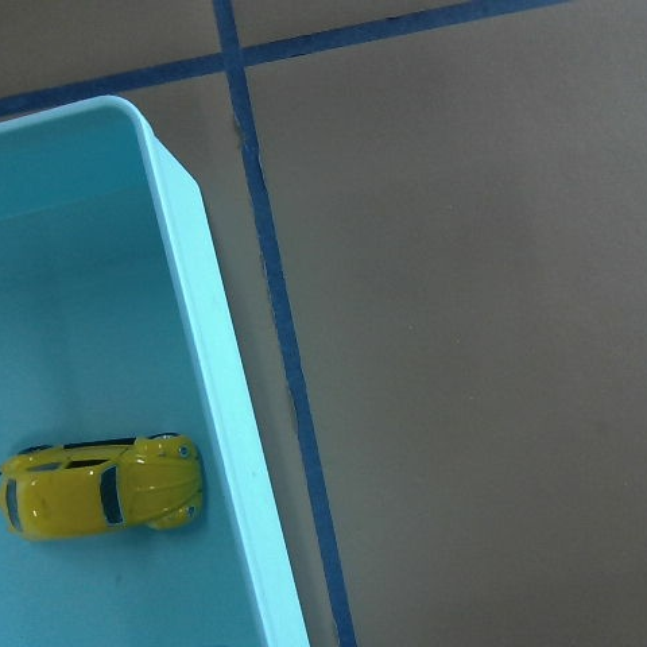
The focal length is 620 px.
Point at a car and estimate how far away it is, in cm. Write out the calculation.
Pixel: (101, 485)
Edges: (94, 441), (103, 531)
Apparent span = √((103 − 94)² + (531 − 441)²) = 90 px
Real span ≈ 5.0 cm
Distance = focal length × real span / apparent span = 620 × 5.0 / 90 = 34.4 cm
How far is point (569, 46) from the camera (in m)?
0.334
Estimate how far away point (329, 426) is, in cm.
34.8
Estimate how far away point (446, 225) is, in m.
0.340
